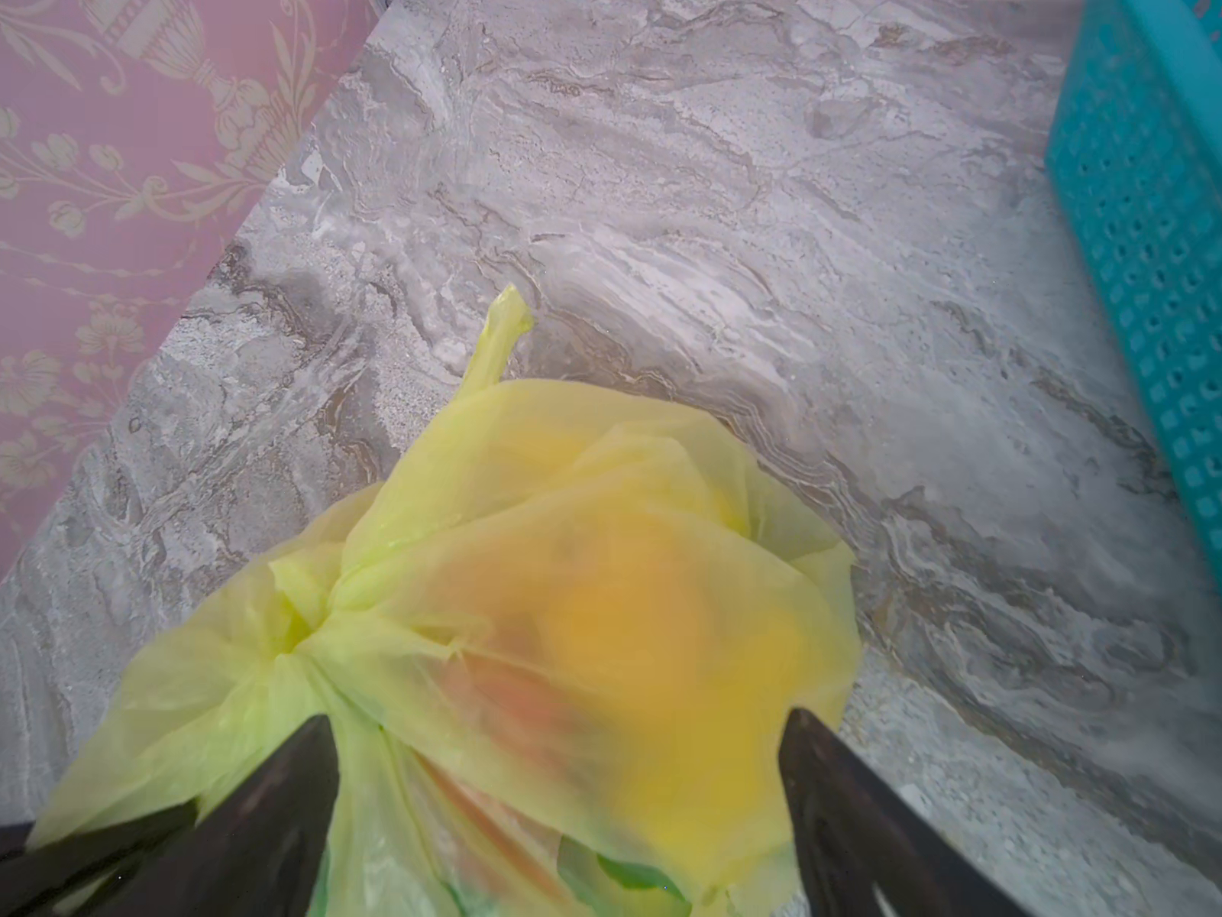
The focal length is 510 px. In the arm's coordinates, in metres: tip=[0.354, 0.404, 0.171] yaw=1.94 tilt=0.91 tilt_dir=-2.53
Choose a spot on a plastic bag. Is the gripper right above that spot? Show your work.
Plastic bag: pixel (586, 794)
Where the gripper would land: (647, 708)
Gap right in the picture: about -0.005 m
Gap up in the picture: about -0.015 m
Picture right, in the arm's axes = (cos(yaw), sin(yaw)) = (cos(1.94), sin(1.94)) = (-0.361, 0.933)
Picture up, in the arm's axes = (-sin(yaw), cos(yaw)) = (-0.933, -0.361)
Move = gap right * picture right + gap up * picture up = -0.005 * (-0.361, 0.933) + (-0.015) * (-0.933, -0.361) = (0.016, 0.001) m
Goal = tip + move = (0.354, 0.404) + (0.016, 0.001) = (0.370, 0.405) m
Distance to move = sqrt(0.016^2 + 0.001^2) = 0.016 m
Lined up (within 0.02 m)? 0.016 < 0.02, so yes
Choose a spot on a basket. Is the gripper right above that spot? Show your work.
Basket: pixel (1162, 109)
Where the gripper would land: (647, 708)
Gap right in the picture: about 0.191 m
Gap up in the picture: about 0.169 m
Picture right, in the arm's axes = (cos(yaw), sin(yaw)) = (cos(1.94), sin(1.94)) = (-0.361, 0.933)
Picture up, in the arm's axes = (-sin(yaw), cos(yaw)) = (-0.933, -0.361)
Move = gap right * picture right + gap up * picture up = 0.191 * (-0.361, 0.933) + 0.169 * (-0.933, -0.361) = (-0.227, 0.117) m
Goal = tip + move = (0.354, 0.404) + (-0.227, 0.117) = (0.127, 0.521) m
Distance to move = sqrt((-0.227)^2 + 0.117^2) = 0.255 m
Lined up (within 0.02 m)? 0.255 >= 0.02, so no
